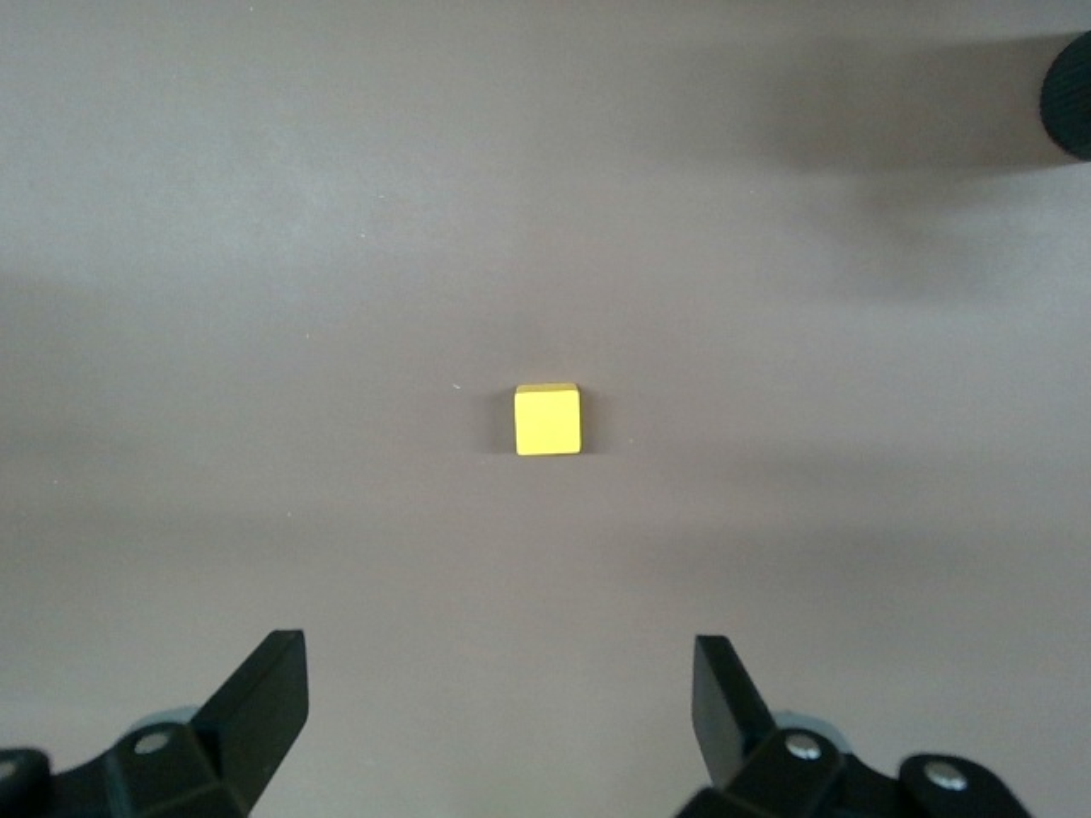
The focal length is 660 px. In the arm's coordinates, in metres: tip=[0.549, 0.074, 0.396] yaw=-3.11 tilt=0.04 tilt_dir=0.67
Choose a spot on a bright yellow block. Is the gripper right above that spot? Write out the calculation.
Bright yellow block: pixel (548, 408)
Spot straight below the gripper: (546, 425)
Offset right in the image ≈ 0.002 m
Offset up in the image ≈ 0.013 m
Image right, in the arm's axes = (cos(yaw), sin(yaw)) = (cos(-3.11), sin(-3.11)) = (-1.000, -0.032)
Image up, in the arm's axes = (-sin(yaw), cos(yaw)) = (0.032, -1.000)
Move = offset right × image right + offset up × image up = 0.002 × (-1.000, -0.032) + 0.013 × (0.032, -1.000) = (-0.002, -0.013) m
New position = tip + move = (0.549, 0.074) + (-0.002, -0.013) = (0.547, 0.061) m
Distance to move = √((-0.002)² + (-0.013)²) = 0.013 m
Lined up (within 0.02 m)? 0.013 < 0.02, so yes
